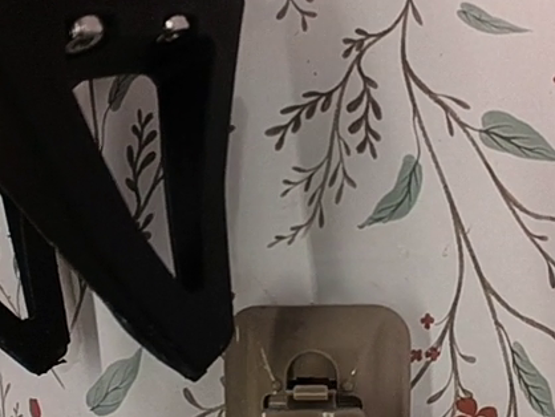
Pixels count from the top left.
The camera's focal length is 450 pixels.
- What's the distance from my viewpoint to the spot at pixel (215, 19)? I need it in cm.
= 8.3
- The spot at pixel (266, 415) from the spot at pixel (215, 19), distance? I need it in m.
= 0.080
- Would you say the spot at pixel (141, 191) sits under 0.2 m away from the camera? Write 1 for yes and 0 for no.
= 1
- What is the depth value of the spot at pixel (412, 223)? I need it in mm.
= 129
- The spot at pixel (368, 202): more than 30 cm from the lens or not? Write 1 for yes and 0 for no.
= 0
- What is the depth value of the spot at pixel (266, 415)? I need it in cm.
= 8.6
